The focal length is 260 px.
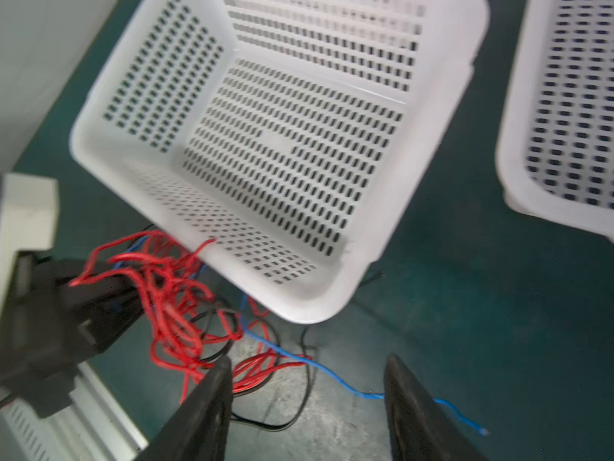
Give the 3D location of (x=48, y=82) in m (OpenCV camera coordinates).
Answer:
(-0.502, -0.270, 0.494)

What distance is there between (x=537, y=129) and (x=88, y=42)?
75.8 centimetres

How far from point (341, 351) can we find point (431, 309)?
0.096m

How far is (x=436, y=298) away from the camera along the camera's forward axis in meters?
0.249

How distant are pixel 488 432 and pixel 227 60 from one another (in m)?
0.488

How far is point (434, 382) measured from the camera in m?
0.237

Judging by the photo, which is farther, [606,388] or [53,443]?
[53,443]

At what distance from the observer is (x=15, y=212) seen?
131 millimetres

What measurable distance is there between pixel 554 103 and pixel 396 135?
0.146 meters

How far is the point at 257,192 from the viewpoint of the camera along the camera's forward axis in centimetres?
32.3

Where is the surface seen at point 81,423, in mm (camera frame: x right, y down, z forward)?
(-286, 227, 334)

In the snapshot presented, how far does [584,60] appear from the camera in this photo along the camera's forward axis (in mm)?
245

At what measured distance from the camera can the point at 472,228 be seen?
0.825 ft

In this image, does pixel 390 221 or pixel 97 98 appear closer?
pixel 390 221

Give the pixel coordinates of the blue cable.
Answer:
(345, 385)

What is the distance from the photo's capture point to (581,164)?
9.09 inches

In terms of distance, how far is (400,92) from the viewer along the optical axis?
28.2cm

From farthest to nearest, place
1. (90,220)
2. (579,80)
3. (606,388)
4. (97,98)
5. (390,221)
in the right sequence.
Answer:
(90,220) > (97,98) > (579,80) > (606,388) > (390,221)
